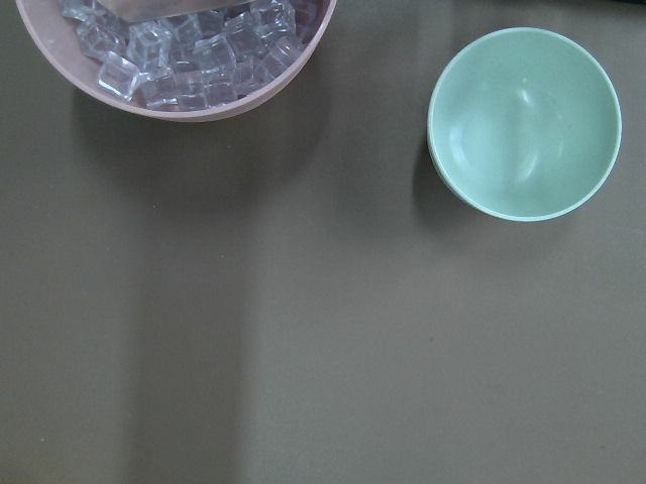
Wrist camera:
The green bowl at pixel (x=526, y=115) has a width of 13.5cm.
